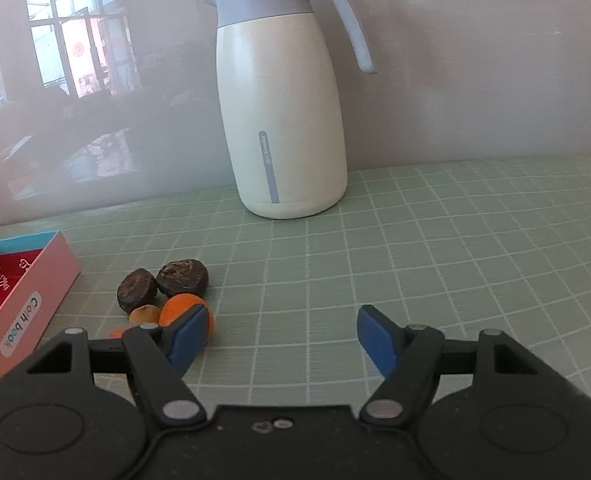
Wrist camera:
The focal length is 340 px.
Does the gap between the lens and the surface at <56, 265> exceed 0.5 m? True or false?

false

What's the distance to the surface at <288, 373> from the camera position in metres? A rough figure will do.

0.22 m

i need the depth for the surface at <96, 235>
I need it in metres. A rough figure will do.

0.41 m

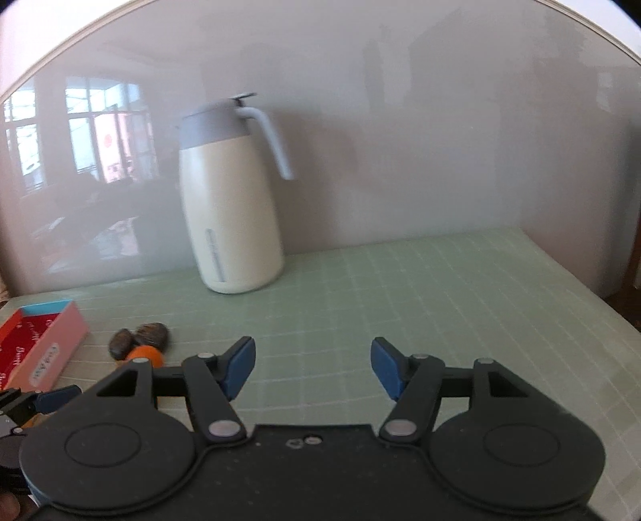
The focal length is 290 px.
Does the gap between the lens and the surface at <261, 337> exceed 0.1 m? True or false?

true

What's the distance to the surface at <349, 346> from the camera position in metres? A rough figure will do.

0.30 m

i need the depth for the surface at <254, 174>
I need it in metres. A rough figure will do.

0.37 m

